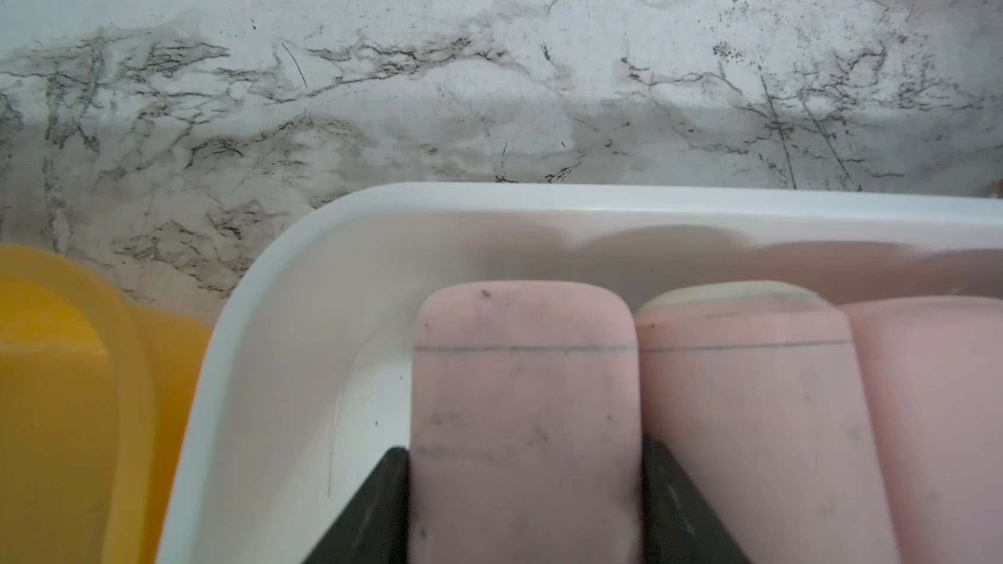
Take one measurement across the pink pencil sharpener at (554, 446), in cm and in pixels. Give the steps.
Real size: about 5.1 cm
Edges: (409, 446), (642, 446)
Size in the image = 642 - 409 = 233 px
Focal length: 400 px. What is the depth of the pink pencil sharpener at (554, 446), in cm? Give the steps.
Distance = focal length * real size / size in the image = 400 * 5.1 / 233 = 8.8 cm
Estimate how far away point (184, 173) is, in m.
0.19
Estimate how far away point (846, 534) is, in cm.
8.5
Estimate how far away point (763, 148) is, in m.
0.20
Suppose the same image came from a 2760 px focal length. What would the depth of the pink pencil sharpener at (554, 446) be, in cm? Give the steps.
Distance = focal length * real size / size in the image = 2760 * 5.1 / 233 = 60.4 cm
